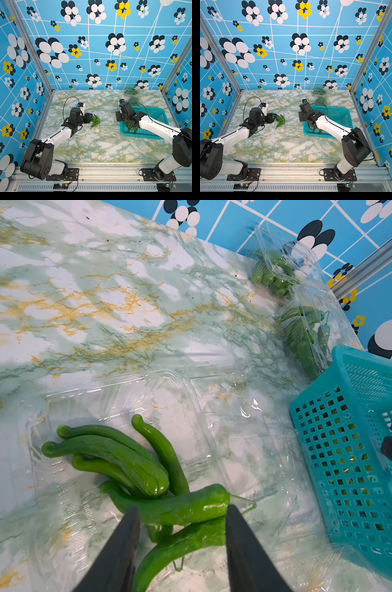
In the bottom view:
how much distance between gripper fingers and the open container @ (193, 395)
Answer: Approx. 19.3 cm
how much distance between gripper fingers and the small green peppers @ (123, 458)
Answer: Approx. 9.7 cm
